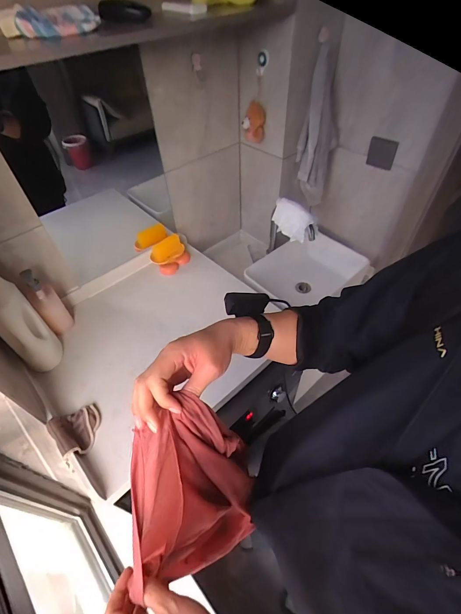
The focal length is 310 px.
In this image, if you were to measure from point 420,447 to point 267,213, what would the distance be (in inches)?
44.41

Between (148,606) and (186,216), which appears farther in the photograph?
(186,216)

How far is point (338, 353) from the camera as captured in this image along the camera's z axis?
1.593 ft

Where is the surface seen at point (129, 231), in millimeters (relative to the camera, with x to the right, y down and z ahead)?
(-463, -348, 1434)

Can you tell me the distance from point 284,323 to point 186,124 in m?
0.789

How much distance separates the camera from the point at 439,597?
227 millimetres

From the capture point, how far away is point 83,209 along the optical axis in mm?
1362

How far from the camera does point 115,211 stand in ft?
4.551

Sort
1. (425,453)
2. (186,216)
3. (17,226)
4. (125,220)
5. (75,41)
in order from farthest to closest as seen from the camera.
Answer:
1. (125,220)
2. (186,216)
3. (17,226)
4. (75,41)
5. (425,453)

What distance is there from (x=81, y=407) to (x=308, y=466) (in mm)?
607

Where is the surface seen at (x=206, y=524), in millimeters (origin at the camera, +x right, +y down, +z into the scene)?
(-37, 336, 482)

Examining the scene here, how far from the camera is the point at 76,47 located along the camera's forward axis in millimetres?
548

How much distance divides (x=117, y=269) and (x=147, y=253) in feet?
0.398

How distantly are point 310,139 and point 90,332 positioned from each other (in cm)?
95.2

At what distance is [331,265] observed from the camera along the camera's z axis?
1218 millimetres

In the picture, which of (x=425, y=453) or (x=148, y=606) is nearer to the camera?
(x=425, y=453)

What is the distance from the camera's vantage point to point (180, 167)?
41.36 inches

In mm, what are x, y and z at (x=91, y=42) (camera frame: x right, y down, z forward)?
(-241, -461, 545)

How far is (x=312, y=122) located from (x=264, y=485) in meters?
1.063

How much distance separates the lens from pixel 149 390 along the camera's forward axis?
363mm

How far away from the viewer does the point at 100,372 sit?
86.9cm

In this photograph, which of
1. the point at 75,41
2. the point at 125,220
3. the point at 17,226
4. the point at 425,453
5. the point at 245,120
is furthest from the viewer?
the point at 125,220

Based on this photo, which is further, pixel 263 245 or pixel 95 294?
pixel 263 245
